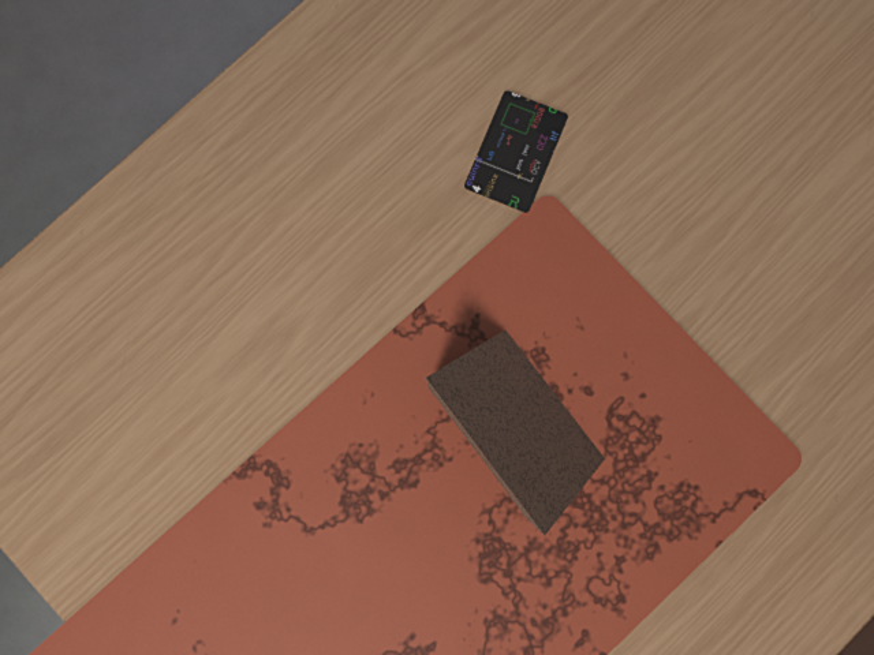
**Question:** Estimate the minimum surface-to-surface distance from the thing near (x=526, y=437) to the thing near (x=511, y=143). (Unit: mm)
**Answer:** 92 millimetres.

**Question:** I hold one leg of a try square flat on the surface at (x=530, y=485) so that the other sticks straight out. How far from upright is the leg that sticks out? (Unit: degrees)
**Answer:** 54°.

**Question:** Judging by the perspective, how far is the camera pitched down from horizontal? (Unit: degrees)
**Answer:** 82°.

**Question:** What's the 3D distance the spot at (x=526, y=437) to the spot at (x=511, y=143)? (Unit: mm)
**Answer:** 232 millimetres.

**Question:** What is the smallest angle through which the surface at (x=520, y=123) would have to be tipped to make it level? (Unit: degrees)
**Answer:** 0°.

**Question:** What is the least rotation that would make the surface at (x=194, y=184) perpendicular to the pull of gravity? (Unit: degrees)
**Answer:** 0°.

